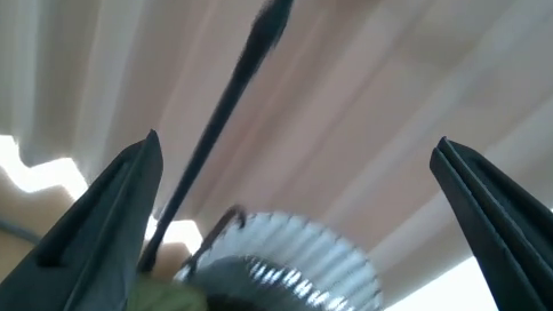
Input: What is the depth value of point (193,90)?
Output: Point (193,90) sits about 84.7 centimetres away.
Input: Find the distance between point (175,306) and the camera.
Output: 45.4 centimetres from the camera.
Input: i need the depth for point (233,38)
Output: It's about 76.5 centimetres away.
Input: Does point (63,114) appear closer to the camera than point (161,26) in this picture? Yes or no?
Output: no
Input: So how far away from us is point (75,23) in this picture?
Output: Close to 77.9 centimetres.
